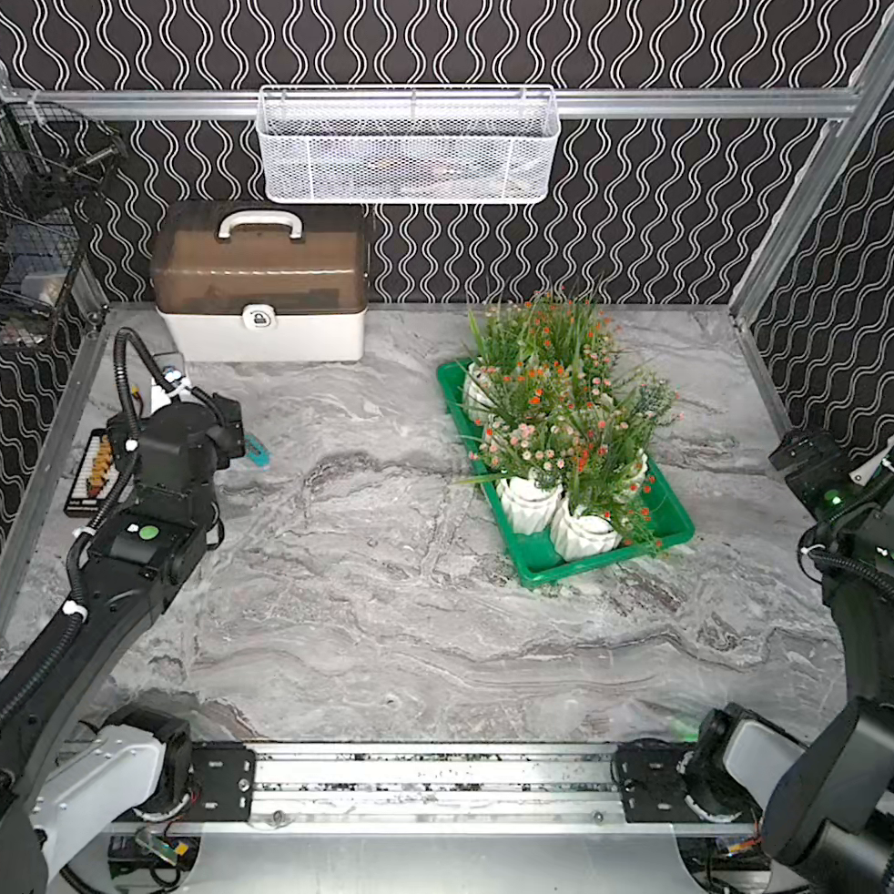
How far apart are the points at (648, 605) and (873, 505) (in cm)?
32.7
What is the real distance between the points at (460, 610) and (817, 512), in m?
0.428
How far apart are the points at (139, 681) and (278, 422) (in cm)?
40.5
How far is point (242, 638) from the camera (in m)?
0.864
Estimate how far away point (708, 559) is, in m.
0.930
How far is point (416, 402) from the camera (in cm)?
109.9
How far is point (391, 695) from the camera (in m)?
0.820
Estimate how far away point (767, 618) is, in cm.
87.9
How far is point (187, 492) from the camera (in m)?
0.601
